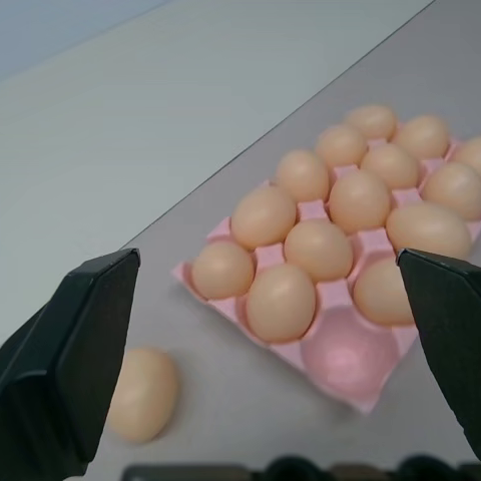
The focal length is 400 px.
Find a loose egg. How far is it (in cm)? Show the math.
Location: (143, 394)
Endpoints: (133, 442), (159, 349)
Size in the image = √((159 - 133)² + (442 - 349)²) = 97 px
Actual size ≈ 4.6 cm
Depth = focal length × actual size / size in the image = 400 × 4.6 / 97 = 19.0 cm
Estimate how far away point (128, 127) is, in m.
0.416
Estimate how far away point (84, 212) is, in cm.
33.4
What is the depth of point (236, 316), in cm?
21.8
